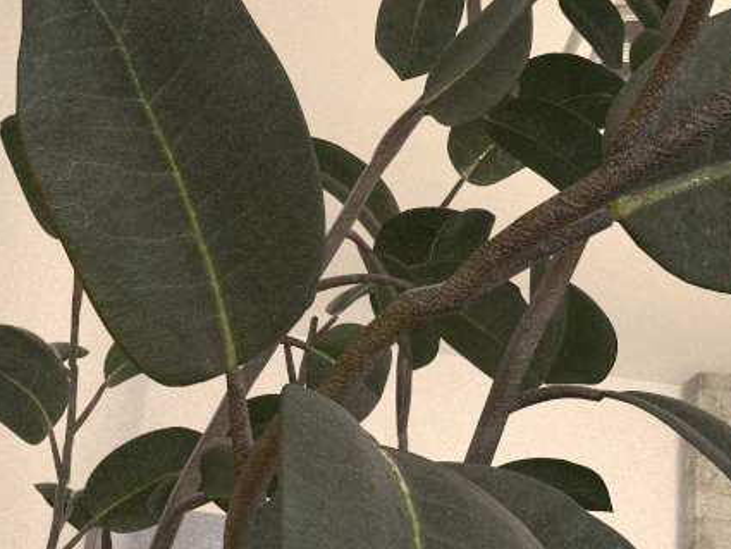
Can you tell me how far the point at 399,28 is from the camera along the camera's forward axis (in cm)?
156

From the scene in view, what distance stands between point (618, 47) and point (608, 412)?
16.8ft

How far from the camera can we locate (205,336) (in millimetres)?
586

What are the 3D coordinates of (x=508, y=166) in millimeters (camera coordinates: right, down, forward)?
(146, -110, 1605)

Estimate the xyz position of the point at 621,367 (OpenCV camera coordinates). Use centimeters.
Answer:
(106, 39, 641)

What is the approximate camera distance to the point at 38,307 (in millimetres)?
2721

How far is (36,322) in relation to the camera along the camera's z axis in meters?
2.72

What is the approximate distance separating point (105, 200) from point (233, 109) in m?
0.06

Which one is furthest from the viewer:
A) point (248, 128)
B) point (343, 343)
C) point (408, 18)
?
point (408, 18)

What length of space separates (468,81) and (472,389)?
17.0 ft

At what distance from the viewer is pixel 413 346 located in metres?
1.41

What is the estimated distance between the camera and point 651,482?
6322mm

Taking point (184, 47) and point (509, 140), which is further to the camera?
point (509, 140)

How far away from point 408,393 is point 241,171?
1.08 metres

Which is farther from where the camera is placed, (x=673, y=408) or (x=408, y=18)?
(x=408, y=18)

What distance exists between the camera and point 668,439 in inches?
252

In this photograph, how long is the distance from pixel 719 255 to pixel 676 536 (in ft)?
19.4

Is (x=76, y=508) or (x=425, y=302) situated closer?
(x=425, y=302)

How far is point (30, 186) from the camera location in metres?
1.92

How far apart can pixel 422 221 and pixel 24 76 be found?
104cm

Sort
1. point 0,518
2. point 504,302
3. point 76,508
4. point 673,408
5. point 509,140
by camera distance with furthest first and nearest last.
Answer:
point 0,518 → point 76,508 → point 509,140 → point 504,302 → point 673,408

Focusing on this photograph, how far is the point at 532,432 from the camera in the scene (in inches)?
250

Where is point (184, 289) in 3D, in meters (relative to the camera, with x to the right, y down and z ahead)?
(-0.07, 0.01, 0.57)
